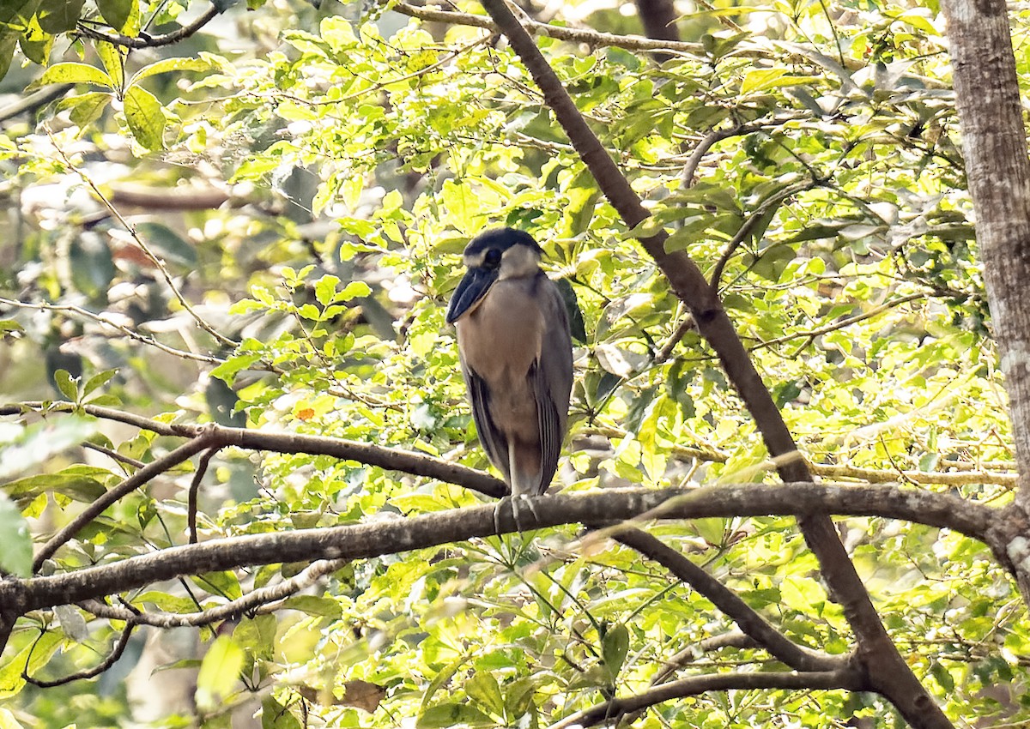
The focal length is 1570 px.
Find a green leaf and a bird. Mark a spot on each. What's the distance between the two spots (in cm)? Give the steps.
Green leaf: at (72, 75), depth ≈ 175.7 cm
Bird: at (514, 358), depth ≈ 232.0 cm
Offset across the image ≈ 58.4 cm
Depth offset = 232.0 - 175.7 = 56.3 cm
Straight-line distance = sqrt(offset across the image^2 + depth offset^2) = sqrt(58.4^2 + 56.3^2) = 81.1 cm
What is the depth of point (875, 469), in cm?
216.7
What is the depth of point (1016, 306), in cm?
158.3
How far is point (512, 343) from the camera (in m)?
2.31
